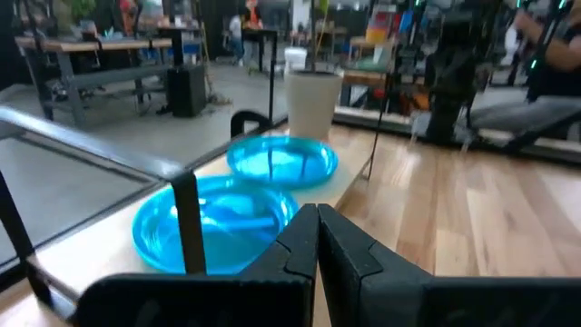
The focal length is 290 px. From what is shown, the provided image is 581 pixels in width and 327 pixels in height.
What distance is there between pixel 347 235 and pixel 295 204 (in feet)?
0.785

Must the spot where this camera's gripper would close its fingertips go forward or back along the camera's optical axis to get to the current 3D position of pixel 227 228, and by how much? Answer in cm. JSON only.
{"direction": "forward", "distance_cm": 18.4}

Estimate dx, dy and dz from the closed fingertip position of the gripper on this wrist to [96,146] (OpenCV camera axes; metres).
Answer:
(-0.103, -0.028, 0.029)

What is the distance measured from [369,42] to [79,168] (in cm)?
239.0

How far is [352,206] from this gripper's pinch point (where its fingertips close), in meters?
0.324

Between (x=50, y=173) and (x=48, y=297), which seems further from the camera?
(x=50, y=173)

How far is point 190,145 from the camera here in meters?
2.810

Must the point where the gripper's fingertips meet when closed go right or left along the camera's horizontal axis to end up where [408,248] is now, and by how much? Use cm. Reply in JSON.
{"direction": "right", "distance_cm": 12.7}

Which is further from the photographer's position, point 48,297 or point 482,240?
point 482,240

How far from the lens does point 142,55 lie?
12.347 ft

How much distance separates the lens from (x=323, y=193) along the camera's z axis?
373mm

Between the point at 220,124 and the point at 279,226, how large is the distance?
3.263 m

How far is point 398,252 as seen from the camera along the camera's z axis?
340 mm

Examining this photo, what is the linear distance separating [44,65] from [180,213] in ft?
13.502

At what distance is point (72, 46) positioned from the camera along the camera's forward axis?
2.811 metres

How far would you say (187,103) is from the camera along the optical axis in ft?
11.754

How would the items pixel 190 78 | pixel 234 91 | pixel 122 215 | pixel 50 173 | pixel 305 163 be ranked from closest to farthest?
pixel 122 215 → pixel 305 163 → pixel 50 173 → pixel 190 78 → pixel 234 91

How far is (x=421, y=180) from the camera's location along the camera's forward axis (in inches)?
19.87

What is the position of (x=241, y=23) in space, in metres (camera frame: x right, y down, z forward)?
(-0.899, -2.505, 5.121)

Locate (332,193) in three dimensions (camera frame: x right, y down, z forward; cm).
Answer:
(5.1, 3.5, 37.4)

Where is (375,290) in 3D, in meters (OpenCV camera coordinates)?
(0.015, 0.022, 0.053)

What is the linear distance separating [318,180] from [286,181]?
43 millimetres

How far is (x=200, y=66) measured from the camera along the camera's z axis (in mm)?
3719

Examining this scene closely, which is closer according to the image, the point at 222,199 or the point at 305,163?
the point at 222,199

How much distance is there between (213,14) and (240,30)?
498mm

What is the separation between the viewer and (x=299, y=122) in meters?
0.659

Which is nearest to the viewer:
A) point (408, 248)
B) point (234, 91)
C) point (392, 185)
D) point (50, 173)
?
point (408, 248)
